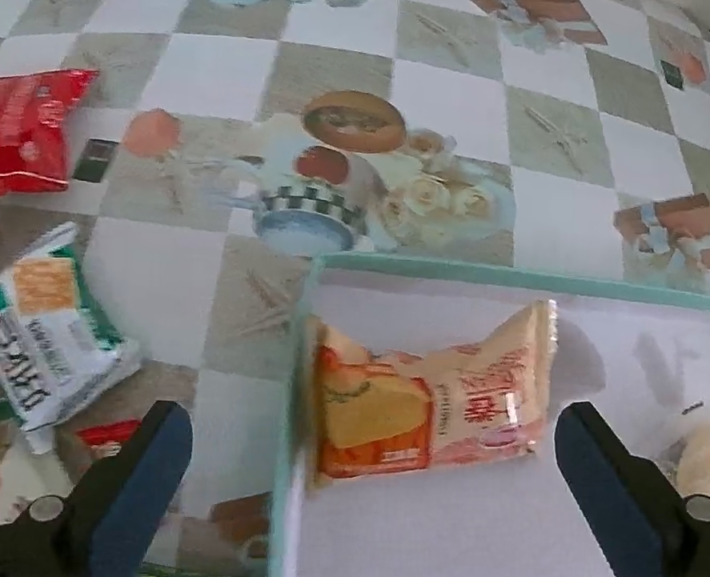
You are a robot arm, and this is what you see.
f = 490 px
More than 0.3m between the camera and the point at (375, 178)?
nope

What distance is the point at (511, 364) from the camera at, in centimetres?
about 16.5cm

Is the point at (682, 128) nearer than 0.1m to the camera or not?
nope

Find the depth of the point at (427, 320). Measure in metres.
about 0.205m

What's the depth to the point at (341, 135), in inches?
about 9.3in

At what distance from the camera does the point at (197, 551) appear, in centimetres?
about 16.9cm

